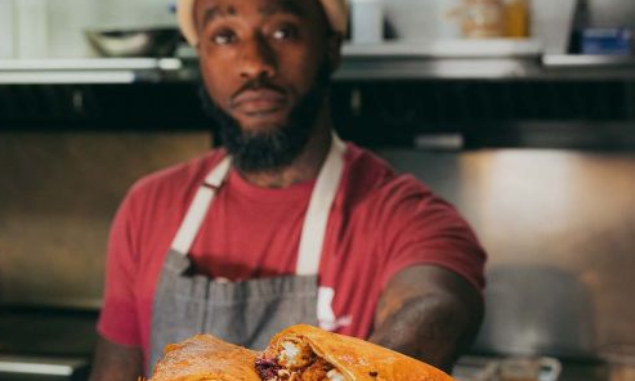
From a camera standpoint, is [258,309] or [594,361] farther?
[594,361]

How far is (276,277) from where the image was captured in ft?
7.57

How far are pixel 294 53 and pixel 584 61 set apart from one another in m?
1.14

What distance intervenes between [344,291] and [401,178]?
30cm

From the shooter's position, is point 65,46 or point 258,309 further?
point 65,46

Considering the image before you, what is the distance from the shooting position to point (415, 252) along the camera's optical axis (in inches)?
82.4

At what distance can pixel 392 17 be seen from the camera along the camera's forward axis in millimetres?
3827

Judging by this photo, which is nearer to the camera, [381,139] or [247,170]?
[247,170]

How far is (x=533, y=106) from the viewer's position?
3.62 m

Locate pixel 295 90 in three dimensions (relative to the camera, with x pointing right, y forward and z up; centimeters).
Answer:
(-5, 242, 22)

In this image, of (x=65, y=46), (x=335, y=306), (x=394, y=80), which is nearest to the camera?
(x=335, y=306)

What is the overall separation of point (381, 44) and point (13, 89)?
4.98 feet

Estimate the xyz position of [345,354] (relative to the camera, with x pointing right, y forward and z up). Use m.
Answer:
(0.03, 1.01, -0.15)

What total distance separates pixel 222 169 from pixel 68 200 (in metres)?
1.90

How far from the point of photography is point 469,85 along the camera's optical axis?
357 centimetres

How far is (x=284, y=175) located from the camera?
246cm

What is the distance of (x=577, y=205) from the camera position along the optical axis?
3.73 meters

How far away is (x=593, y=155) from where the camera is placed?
12.2ft

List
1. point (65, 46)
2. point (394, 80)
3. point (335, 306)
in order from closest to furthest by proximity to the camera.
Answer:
point (335, 306) < point (394, 80) < point (65, 46)

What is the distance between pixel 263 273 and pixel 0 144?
2321 mm

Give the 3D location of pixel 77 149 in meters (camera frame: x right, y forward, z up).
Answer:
(-0.93, 4.25, 0.16)

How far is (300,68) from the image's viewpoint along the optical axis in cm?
242

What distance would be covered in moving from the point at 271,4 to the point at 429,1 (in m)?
1.53
